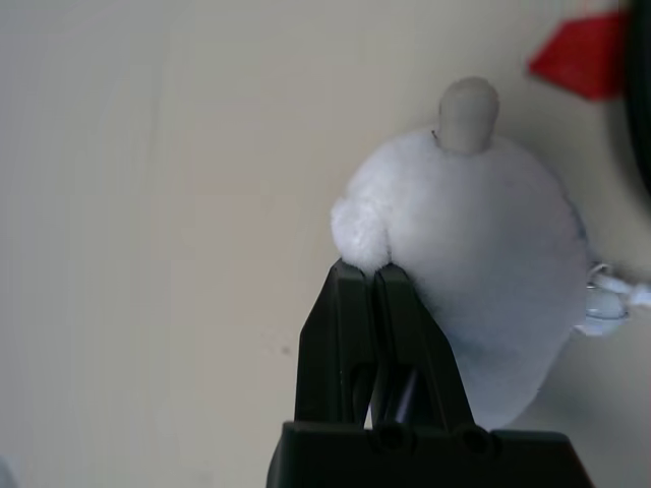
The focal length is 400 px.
Seen from the camera, the spot at pixel (581,389) lies at a depth of 143 mm.
From the look of it, the spot at pixel (584,140) is 132 mm from the camera.
The z-distance from the camera to the spot at pixel (593,189) is 131 mm.
Between the spot at pixel (600,95) and the spot at pixel (561,92), the distance is 11 mm.
Seen from the camera, the spot at pixel (567,411) lies at a depth of 146 mm.
The 3D distance between the spot at pixel (593,189) and the spot at pixel (451,48) comes to 77 mm.
The Euclidean distance from the spot at pixel (584,140) to the spot at pixel (581,389) measures 87 mm.
Out of the spot at pixel (451,48) and the spot at pixel (561,92), closest to the camera is the spot at pixel (561,92).
